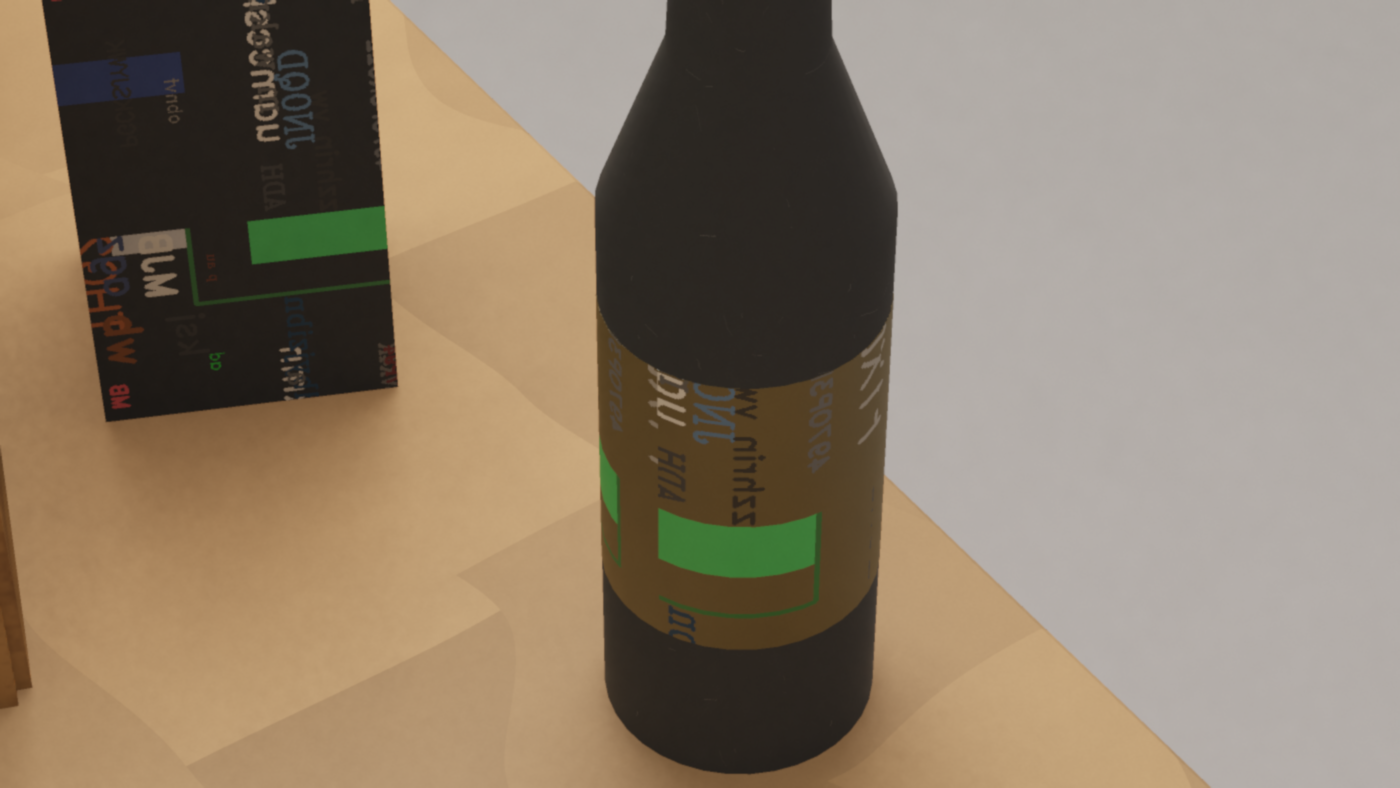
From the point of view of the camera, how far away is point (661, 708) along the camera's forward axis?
77.3 centimetres

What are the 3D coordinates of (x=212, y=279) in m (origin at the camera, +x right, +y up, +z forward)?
(-0.113, 0.027, 0.834)

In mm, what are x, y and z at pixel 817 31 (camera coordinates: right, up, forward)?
(22, 67, 667)

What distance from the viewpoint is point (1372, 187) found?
1964mm

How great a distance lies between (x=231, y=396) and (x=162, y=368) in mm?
19

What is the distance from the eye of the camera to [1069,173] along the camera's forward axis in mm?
1971

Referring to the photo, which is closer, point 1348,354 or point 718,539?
point 718,539

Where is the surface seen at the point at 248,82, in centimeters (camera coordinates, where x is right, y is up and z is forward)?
(-10.0, 6.9, 79.7)

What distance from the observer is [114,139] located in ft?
2.629

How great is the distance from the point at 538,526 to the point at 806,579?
11.0 cm

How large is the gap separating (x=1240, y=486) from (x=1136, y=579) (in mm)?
87

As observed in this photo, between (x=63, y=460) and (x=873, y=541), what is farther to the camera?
(x=63, y=460)

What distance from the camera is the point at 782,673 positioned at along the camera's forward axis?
75.9 cm

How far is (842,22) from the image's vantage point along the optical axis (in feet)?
6.791

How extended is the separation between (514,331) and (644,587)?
0.148 m

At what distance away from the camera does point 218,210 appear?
2.692 feet

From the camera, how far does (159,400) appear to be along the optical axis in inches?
33.73

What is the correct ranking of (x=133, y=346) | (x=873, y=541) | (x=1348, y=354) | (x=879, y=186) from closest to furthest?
(x=879, y=186) < (x=873, y=541) < (x=133, y=346) < (x=1348, y=354)

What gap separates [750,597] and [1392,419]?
3.745ft

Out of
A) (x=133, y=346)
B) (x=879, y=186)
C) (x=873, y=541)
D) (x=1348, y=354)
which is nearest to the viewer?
(x=879, y=186)

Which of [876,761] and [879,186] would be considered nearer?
[879,186]

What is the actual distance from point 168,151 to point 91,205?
2.3 cm

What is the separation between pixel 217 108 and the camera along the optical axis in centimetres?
80.1
